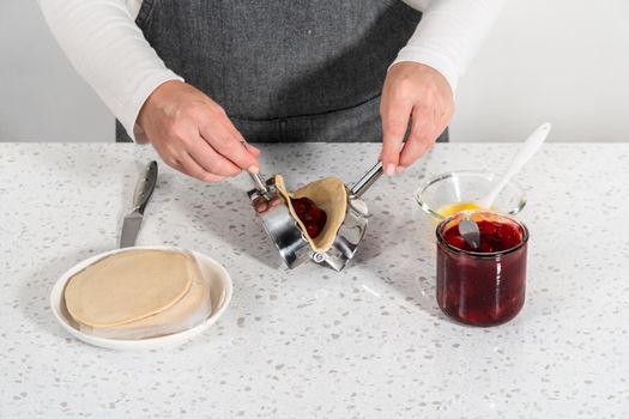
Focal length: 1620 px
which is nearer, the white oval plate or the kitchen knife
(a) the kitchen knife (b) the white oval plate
b
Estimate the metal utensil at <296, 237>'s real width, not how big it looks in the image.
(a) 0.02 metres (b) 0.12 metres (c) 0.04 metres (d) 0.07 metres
b
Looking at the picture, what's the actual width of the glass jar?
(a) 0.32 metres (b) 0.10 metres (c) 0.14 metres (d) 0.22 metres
b
